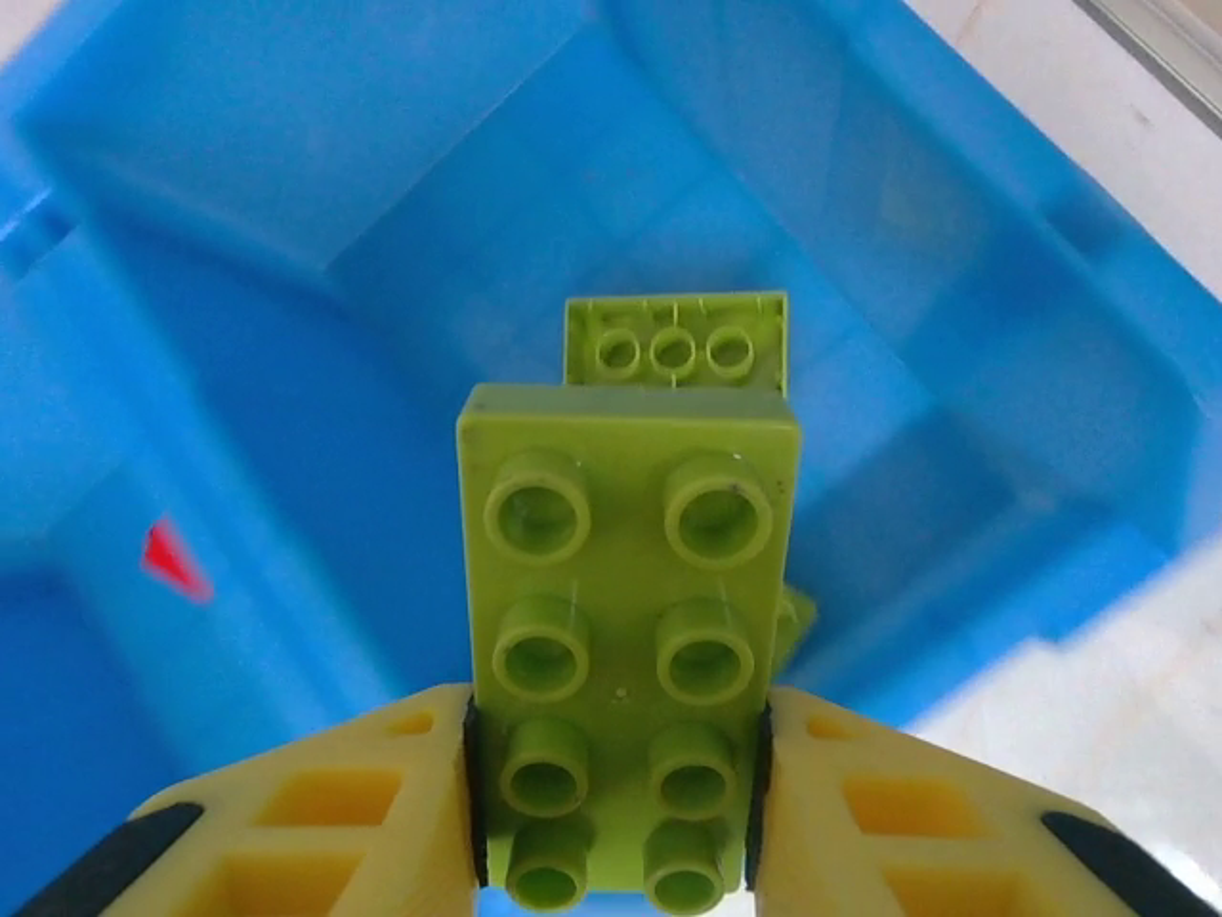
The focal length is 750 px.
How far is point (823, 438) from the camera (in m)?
0.226
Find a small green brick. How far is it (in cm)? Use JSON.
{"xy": [631, 511], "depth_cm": 7.4}
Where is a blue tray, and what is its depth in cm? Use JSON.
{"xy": [294, 220], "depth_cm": 23.7}
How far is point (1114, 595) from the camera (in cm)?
15.9
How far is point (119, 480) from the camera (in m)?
0.277
